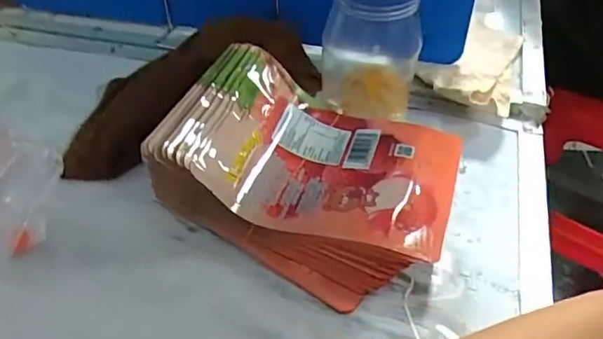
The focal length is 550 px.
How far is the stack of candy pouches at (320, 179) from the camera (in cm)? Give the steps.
Endpoints: (154, 128), (439, 256)
Actual size ≈ 27.3 cm
Size in the image = √((439 - 154)² + (256 - 128)²) = 312 px
Distance from the camera = focal length · actual size / size in the image = 550 · 27.3 / 312 = 48.1 cm
